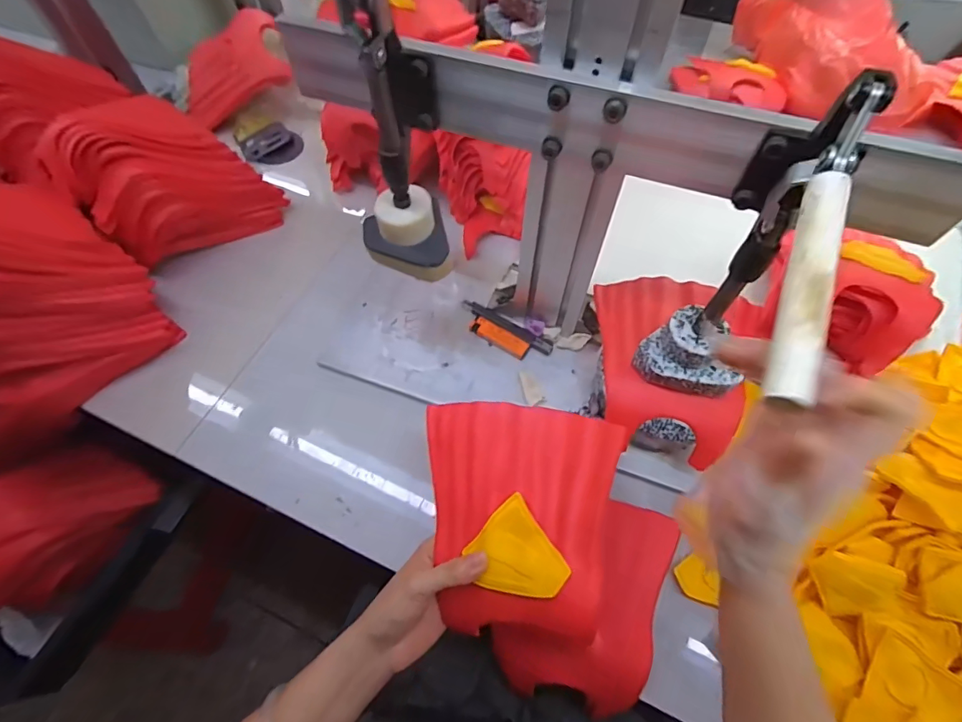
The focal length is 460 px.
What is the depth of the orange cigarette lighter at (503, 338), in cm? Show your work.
Endpoints: (470, 322), (527, 353)
Real size ~ 8.0 cm
Apparent size = sqrt((527 - 470)**2 + (353 - 322)**2) = 65 px
Distance from the camera = focal length * real size / apparent size = 460 * 8.0 / 65 = 56.6 cm
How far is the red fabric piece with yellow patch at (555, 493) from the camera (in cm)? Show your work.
Endpoints: (525, 406), (525, 625)
Real size ~ 18.7 cm
Apparent size = 625 - 406 = 219 px
Distance from the camera = focal length * real size / apparent size = 460 * 18.7 / 219 = 39.3 cm
